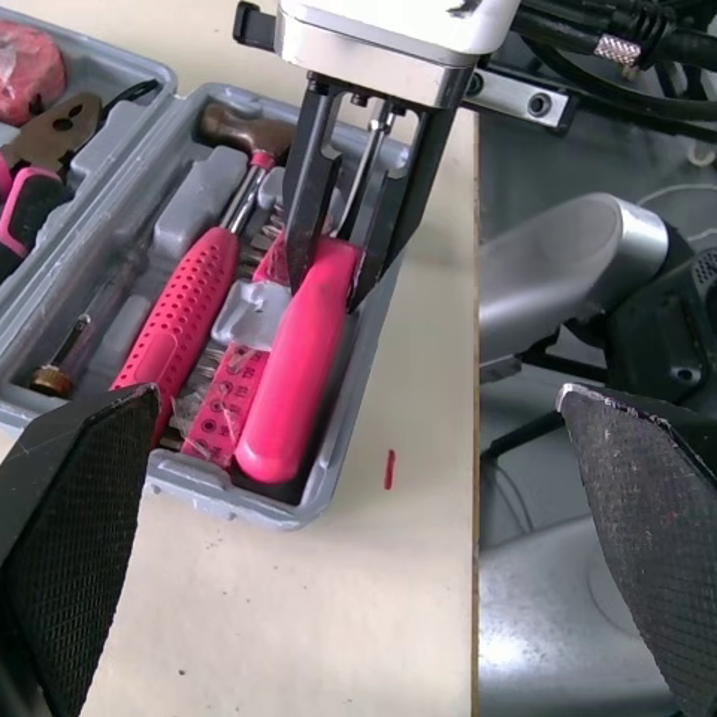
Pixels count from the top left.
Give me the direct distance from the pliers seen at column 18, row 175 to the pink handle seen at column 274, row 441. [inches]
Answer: 5.6 in
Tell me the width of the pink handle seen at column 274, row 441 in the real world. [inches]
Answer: 0.8 in
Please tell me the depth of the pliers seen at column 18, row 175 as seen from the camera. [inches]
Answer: 8.7 in
